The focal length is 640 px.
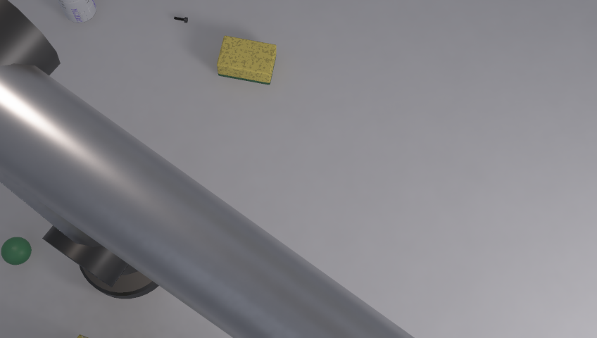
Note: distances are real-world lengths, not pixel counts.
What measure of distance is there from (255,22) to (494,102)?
421 mm

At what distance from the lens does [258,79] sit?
3.373 ft

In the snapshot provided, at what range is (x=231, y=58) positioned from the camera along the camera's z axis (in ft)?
3.32

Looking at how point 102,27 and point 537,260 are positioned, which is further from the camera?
point 102,27

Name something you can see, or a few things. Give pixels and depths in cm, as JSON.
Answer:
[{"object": "ball", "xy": [16, 251], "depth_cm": 88.6}, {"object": "sponge", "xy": [246, 60], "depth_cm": 101.1}]

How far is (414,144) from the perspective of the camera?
1.01 m

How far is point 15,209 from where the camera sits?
94.5 centimetres

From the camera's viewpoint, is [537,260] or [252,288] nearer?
[252,288]

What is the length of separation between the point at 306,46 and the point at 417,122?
0.734ft

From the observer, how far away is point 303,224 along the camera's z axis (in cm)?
96.0

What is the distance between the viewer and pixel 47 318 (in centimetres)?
89.4

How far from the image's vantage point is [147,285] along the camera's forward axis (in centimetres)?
88.3

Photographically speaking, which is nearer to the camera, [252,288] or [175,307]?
[252,288]

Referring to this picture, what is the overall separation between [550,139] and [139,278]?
2.218 ft

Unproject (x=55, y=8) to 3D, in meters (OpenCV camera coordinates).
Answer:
(-0.408, -0.270, 1.069)

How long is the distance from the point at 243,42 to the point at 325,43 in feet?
0.47

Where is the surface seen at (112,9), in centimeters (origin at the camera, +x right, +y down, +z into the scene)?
(-31.4, -26.9, 107.3)

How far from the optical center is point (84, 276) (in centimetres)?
88.6
